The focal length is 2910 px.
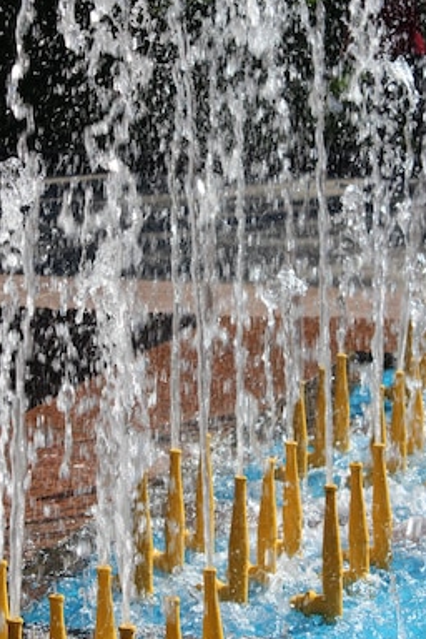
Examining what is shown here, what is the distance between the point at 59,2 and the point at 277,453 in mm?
21530

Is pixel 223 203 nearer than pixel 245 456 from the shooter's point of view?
No

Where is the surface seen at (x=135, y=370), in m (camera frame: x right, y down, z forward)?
(-0.30, 0.20, 11.27)

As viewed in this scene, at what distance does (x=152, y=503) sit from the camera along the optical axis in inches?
350

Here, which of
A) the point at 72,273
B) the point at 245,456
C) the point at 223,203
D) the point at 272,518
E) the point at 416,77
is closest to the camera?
the point at 272,518

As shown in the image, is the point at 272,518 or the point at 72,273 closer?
the point at 272,518

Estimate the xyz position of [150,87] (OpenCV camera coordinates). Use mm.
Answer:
(-610, -2270, 28402)

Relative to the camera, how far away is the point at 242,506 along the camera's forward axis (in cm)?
750

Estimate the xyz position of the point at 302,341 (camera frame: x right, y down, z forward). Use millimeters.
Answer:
(369, 93, 12056)

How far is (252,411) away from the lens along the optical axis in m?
10.7

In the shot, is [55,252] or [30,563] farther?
[55,252]

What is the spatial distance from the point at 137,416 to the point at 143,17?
63.9ft

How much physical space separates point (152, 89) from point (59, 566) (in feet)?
68.1

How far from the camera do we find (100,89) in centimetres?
3162

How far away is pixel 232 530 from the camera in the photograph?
297 inches

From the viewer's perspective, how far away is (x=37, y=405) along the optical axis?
10.7 m

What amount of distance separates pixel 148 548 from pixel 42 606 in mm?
414

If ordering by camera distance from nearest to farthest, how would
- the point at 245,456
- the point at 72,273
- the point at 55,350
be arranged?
1. the point at 245,456
2. the point at 55,350
3. the point at 72,273

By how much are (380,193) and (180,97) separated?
9.04ft

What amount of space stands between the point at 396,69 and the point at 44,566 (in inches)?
664

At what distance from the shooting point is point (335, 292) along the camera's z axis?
14.1 m

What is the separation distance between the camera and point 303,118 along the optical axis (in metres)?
27.5

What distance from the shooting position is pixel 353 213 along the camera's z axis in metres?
20.2
